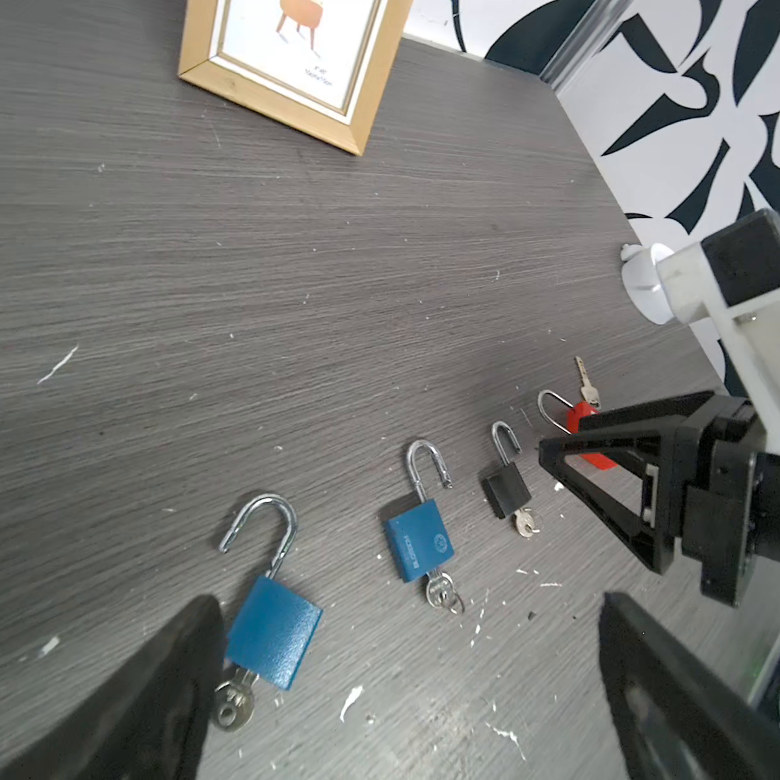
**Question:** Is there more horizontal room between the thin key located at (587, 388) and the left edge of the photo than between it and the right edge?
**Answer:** yes

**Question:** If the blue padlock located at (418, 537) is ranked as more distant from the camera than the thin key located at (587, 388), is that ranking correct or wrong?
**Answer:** wrong

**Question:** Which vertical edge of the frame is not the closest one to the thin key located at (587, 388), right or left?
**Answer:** left

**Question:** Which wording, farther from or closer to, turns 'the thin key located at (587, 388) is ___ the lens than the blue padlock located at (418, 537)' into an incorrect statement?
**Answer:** closer to

